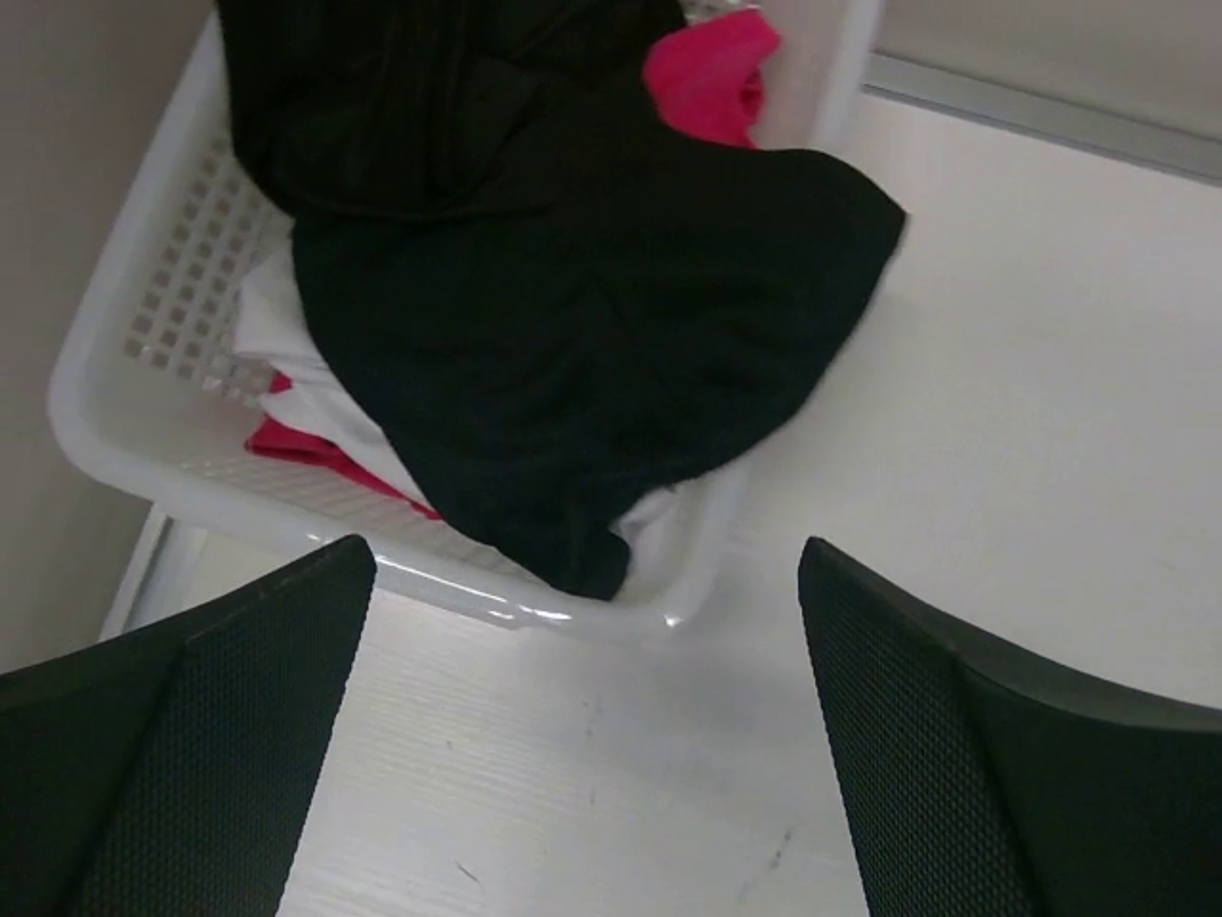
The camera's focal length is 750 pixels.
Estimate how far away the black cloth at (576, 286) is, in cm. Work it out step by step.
Physical span ≈ 17.8 cm
Edges: (403, 460), (718, 145)
Span in pixels = √((718 - 403)² + (460 - 145)²) = 445 px
Distance from the camera = focal length · physical span / span in pixels = 750 · 17.8 / 445 = 30.0 cm
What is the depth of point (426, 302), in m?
0.29
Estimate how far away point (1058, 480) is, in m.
0.38
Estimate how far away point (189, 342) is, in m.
0.33
